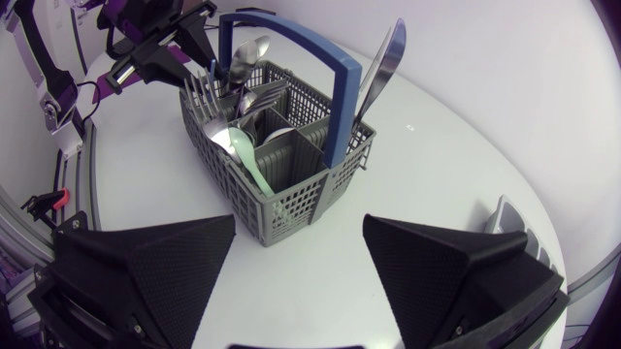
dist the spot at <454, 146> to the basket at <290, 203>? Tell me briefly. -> roughly 461 mm
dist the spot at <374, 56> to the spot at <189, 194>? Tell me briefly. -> roughly 757 mm
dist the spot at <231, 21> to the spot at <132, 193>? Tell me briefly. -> roughly 287 mm
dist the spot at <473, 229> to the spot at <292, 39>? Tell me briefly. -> roughly 405 mm
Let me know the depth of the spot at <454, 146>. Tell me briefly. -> Close to 440 mm.
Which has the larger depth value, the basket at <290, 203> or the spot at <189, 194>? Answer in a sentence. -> I'd go with the spot at <189, 194>.
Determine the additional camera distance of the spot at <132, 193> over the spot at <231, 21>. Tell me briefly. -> 43 mm farther.
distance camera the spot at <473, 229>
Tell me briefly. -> Estimated at 291 mm.
